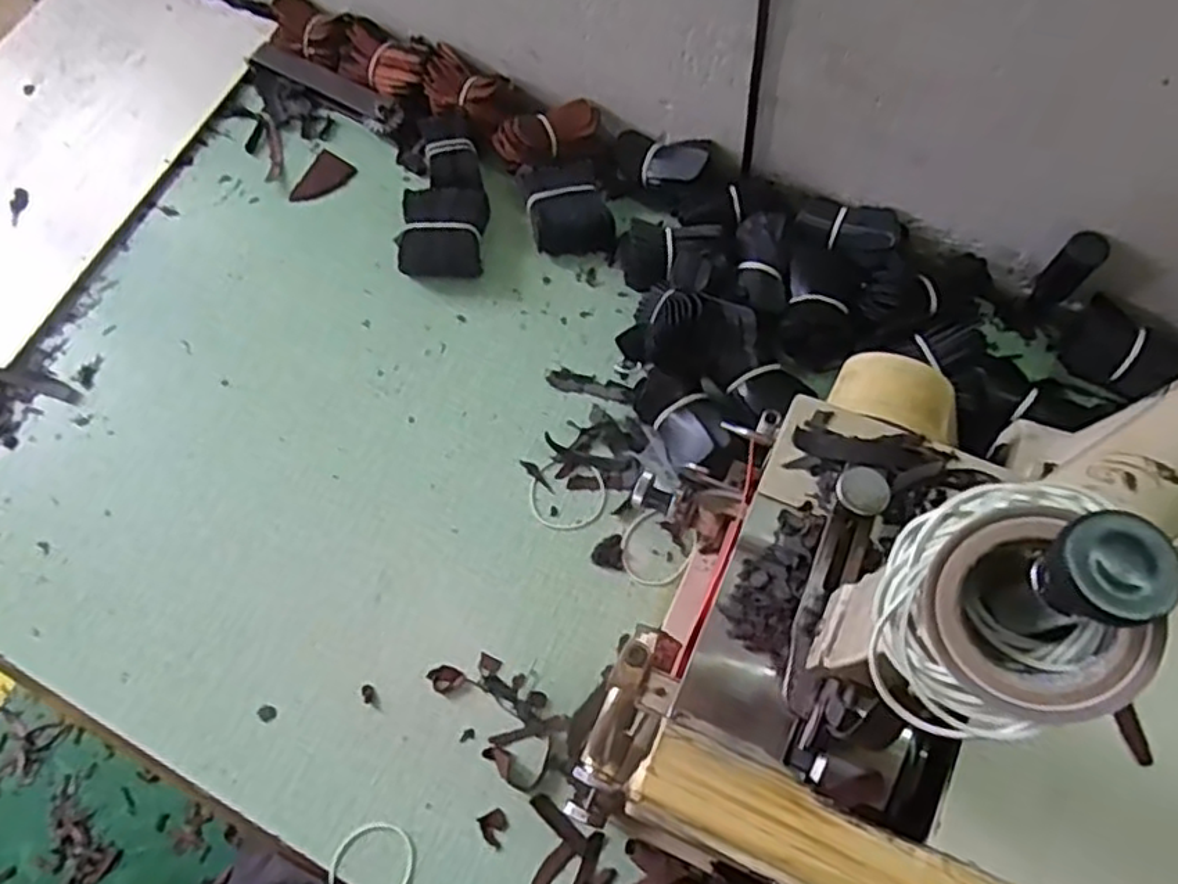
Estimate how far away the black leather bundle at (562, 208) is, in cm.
61.2
